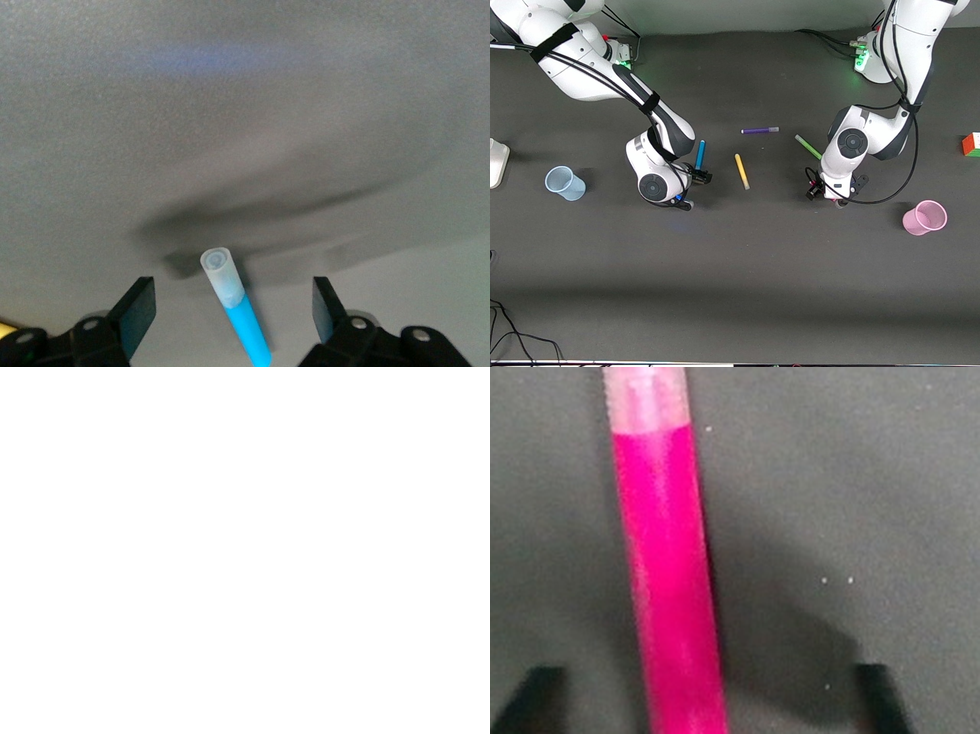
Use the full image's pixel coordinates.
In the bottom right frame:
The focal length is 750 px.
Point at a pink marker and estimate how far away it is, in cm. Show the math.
Location: (666, 576)
Edge pixels: (630, 564), (707, 555)
Apparent size = sqrt((707 - 630)^2 + (564 - 555)^2) = 78 px
Actual size ≈ 1.5 cm
Depth = focal length * actual size / apparent size = 750 * 1.5 / 78 = 14.4 cm
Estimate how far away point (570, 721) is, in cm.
16.2
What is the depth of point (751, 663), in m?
0.159
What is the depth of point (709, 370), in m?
0.147
